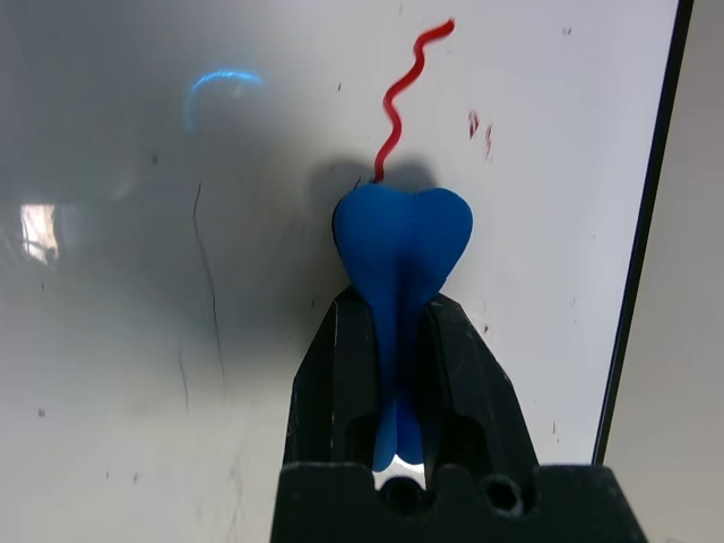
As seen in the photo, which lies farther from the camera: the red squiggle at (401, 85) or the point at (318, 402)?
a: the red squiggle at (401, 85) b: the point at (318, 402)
a
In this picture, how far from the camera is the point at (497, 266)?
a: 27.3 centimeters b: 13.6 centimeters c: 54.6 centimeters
b
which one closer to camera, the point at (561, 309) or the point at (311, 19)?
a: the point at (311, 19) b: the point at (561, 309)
a
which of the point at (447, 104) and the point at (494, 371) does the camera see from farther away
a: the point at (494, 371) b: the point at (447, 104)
b
